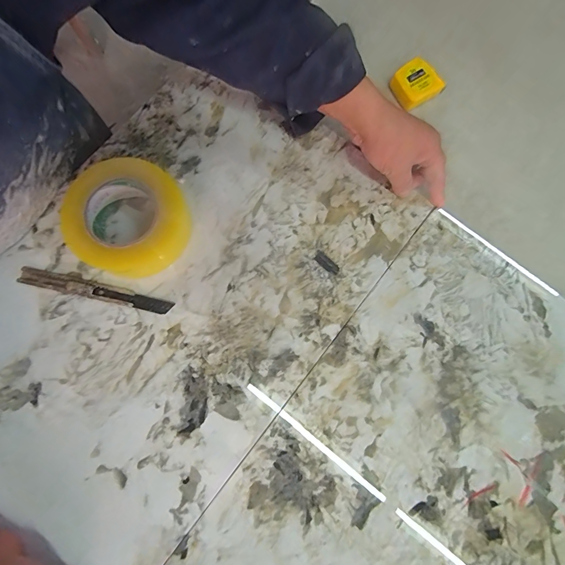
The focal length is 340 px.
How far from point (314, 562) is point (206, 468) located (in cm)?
14.9

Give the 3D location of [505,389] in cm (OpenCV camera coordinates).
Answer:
(26.2, 12.6, 39.5)

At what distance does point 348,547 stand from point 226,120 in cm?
53.3

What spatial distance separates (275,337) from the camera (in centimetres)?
39.9

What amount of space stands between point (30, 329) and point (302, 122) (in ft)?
1.365

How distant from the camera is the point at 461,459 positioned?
0.378m

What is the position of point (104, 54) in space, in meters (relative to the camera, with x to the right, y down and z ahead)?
(-0.787, -1.012, 1.493)

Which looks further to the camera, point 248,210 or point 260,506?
point 248,210

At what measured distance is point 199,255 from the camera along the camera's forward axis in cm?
41.8

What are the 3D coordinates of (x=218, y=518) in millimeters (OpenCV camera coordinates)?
(-69, 254, 362)

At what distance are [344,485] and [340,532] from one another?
47 mm

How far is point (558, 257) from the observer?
425mm

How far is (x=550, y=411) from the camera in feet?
1.282

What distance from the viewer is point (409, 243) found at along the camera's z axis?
42.9cm

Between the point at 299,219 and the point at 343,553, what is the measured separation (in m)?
0.377

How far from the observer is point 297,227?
428 millimetres

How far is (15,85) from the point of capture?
225mm

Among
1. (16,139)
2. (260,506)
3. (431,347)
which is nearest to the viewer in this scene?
(16,139)

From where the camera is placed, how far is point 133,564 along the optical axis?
1.151 ft

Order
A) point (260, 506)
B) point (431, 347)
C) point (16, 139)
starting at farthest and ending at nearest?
point (431, 347) > point (260, 506) > point (16, 139)

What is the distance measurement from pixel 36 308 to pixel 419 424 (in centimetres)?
46.8

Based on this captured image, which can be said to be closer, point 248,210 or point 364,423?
point 364,423
